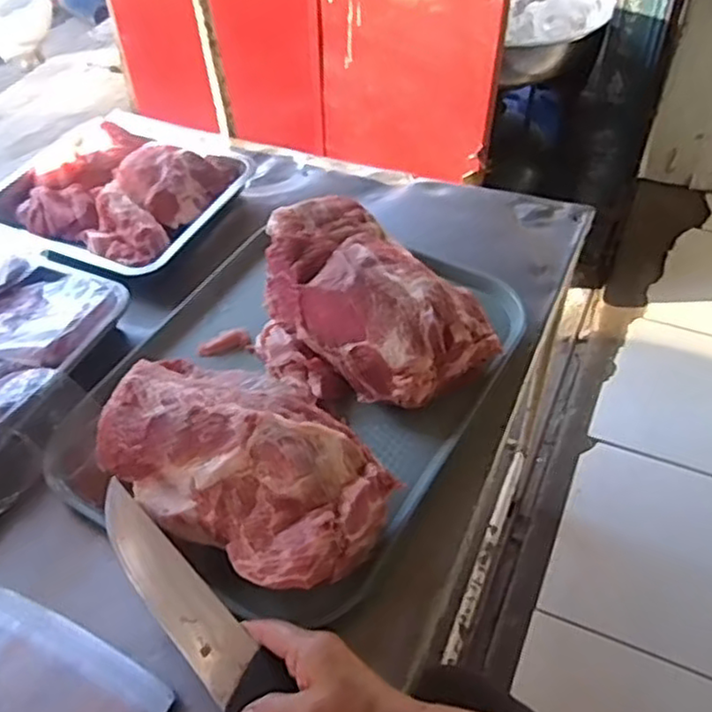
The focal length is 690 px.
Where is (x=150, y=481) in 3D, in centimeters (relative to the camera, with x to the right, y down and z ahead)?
(-17.5, 10.6, 58.4)

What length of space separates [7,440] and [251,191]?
1.594ft

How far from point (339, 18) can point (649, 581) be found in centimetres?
126.4

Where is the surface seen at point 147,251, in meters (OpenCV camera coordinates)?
(-0.249, -0.125, 0.826)

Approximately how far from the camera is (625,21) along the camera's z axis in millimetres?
1361

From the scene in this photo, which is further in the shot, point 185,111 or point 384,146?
point 185,111

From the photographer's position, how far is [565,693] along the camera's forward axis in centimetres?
115.9

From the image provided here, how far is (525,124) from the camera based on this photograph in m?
1.615

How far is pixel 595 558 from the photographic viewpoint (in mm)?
1301

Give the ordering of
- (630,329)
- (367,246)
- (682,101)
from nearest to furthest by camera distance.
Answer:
(367,246) → (630,329) → (682,101)

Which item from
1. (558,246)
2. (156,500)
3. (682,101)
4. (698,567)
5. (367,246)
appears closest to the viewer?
(156,500)

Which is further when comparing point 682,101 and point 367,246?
point 682,101

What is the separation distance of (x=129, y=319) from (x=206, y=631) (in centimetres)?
39.8

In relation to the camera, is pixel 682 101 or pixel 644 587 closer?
pixel 644 587

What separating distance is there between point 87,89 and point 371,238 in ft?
7.307

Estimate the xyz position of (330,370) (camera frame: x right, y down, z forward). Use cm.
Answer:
(-2.5, 1.5, 68.3)

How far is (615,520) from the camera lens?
50.82 inches

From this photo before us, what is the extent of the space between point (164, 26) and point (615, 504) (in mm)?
1509

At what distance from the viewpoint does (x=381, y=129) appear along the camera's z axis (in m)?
1.539

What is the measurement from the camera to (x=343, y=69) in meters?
1.518

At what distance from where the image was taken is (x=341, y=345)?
2.149 feet

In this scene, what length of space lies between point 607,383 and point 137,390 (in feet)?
3.917

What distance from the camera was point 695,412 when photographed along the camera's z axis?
1.456 metres
